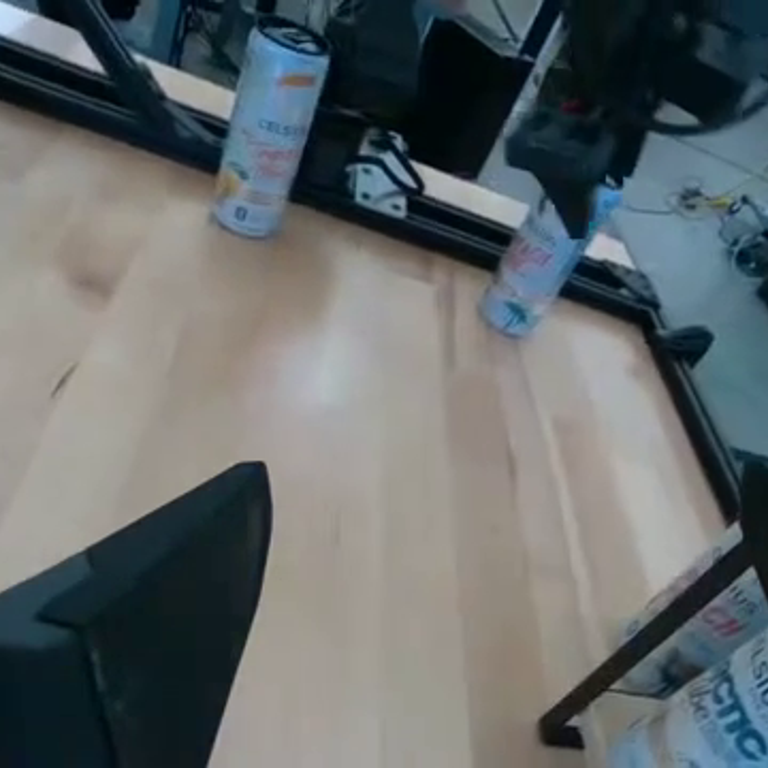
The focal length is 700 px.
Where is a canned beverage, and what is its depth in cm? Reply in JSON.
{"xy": [542, 257], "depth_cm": 56.8}
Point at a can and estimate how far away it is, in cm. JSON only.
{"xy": [286, 65], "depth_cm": 47.6}
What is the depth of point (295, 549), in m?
0.37
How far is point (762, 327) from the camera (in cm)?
327.1
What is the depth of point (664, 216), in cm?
384.3
